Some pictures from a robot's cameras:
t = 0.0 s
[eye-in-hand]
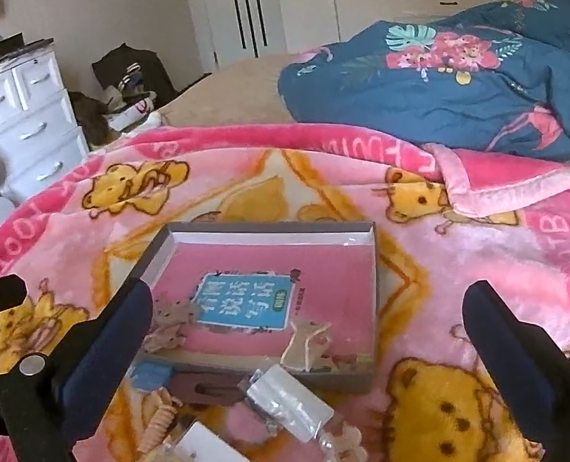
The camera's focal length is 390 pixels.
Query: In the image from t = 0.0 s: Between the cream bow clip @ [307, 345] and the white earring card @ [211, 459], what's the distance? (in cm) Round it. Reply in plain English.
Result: The distance is about 14cm.
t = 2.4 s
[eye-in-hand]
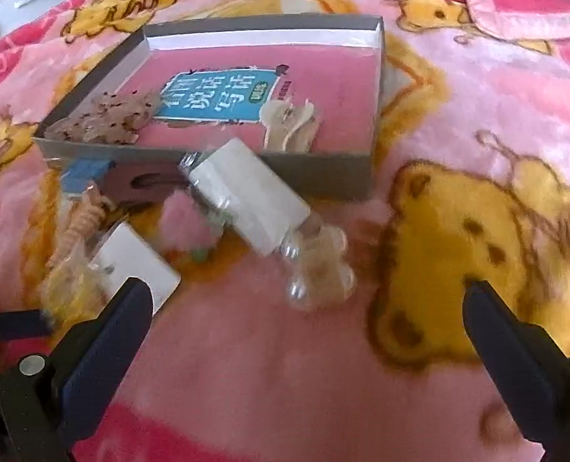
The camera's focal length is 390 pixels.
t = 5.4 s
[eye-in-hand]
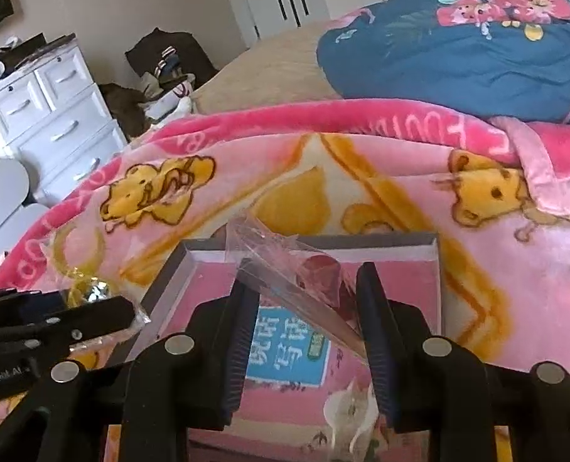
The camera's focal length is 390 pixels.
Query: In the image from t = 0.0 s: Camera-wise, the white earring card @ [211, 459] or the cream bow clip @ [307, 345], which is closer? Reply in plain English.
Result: The white earring card, it seems.
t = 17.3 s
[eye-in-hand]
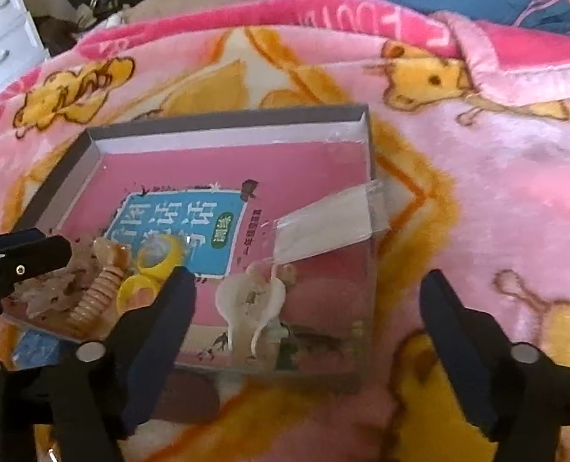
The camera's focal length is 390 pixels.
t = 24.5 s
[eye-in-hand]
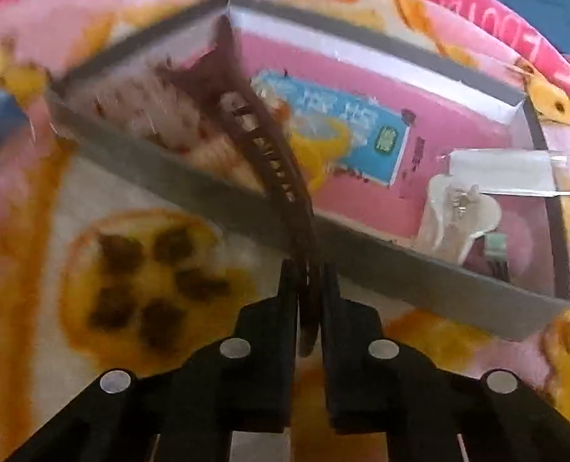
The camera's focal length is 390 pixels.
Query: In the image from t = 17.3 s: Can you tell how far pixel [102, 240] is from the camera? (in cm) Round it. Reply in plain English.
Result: About 28cm from the camera.
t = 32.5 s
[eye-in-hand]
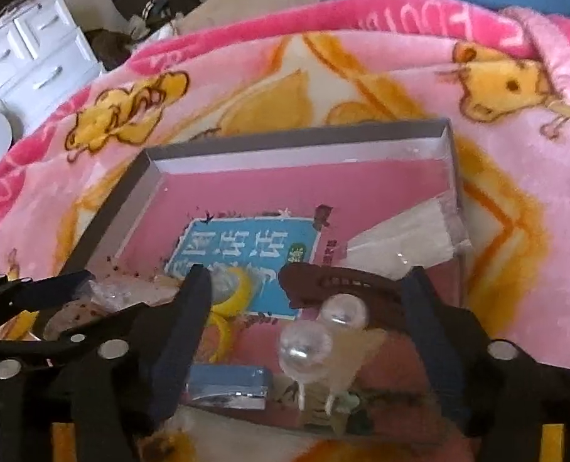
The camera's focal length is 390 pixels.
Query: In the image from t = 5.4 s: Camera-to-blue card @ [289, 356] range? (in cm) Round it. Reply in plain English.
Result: I'd say 35cm.
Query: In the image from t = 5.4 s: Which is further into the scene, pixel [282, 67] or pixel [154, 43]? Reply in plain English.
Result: It's pixel [154, 43].
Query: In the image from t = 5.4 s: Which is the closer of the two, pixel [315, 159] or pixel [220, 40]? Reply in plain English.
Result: The nearer one is pixel [315, 159].
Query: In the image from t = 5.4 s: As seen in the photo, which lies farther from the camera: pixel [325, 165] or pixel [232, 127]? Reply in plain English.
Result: The more distant is pixel [232, 127].
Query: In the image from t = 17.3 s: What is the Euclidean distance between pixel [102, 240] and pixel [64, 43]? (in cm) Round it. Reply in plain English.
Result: 157cm
